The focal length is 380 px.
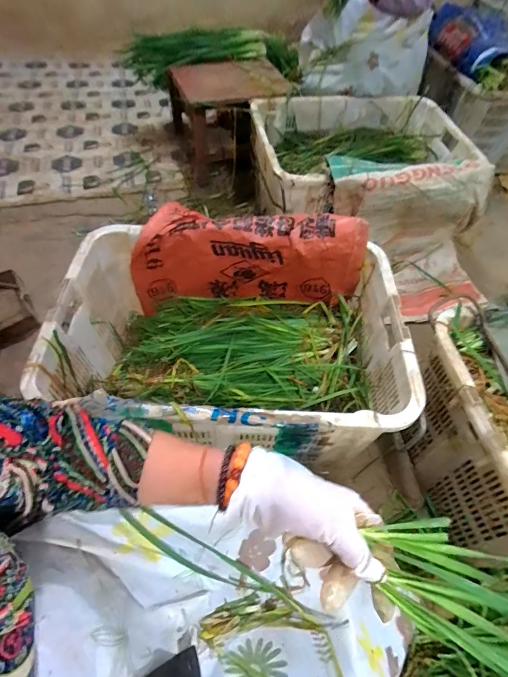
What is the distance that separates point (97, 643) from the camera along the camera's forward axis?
29.7cm

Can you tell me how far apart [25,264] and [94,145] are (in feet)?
3.46

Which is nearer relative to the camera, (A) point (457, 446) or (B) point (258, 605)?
(B) point (258, 605)

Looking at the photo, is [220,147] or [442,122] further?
[220,147]

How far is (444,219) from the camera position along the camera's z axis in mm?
1227

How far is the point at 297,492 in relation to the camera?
0.901 feet

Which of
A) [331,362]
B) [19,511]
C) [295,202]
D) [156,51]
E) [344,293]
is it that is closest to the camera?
[19,511]

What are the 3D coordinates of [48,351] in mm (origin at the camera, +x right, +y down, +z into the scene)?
(-383, 25, 701)

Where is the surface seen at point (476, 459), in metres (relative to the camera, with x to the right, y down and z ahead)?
(0.404, 0.220, 0.682)

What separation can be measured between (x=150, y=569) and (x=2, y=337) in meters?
0.97

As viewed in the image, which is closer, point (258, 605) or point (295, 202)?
point (258, 605)

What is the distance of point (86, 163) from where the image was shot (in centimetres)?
188.0

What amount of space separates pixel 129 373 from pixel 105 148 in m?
1.61

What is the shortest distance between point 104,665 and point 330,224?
0.84 meters

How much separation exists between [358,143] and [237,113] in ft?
1.63

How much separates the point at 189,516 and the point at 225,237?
645 mm

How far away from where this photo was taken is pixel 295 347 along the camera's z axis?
0.91 meters

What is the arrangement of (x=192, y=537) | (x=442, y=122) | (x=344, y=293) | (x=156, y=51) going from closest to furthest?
1. (x=192, y=537)
2. (x=344, y=293)
3. (x=442, y=122)
4. (x=156, y=51)

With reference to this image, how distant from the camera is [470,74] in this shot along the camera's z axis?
1.58 m

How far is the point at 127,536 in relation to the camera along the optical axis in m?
0.41

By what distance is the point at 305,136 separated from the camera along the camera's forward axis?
5.050 feet

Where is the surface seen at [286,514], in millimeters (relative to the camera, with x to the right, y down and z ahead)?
(24, 129, 276)

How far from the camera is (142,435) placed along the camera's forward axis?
310 mm
